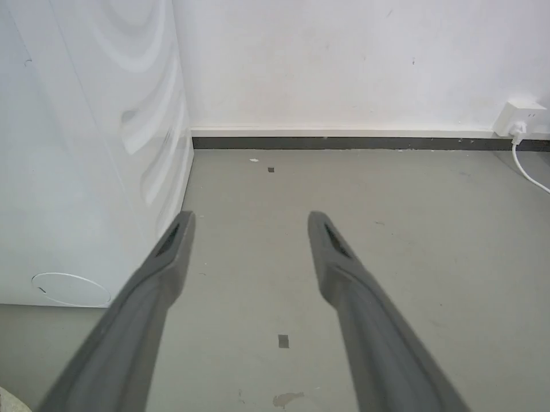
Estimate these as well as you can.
> Say the depth of the wall socket @ (519, 118). Answer in cm. Digits only.
77.8
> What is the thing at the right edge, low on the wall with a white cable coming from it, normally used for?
It is normally used to supply electricity to devices that are plugged into it.
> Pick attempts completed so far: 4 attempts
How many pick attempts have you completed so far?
4 attempts
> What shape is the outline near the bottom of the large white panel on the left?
An oval.
> Point (138, 142) is how far from the camera (cm)? Digits only.
37.8
> How far is point (486, 280) from where the picture was taken (cm)? Digits only.
57.5
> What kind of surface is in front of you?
It is a smooth, plain grey floor that meets a white wall.
> Which one is more in the foreground, point (433, 40) or point (15, 300)?
point (15, 300)
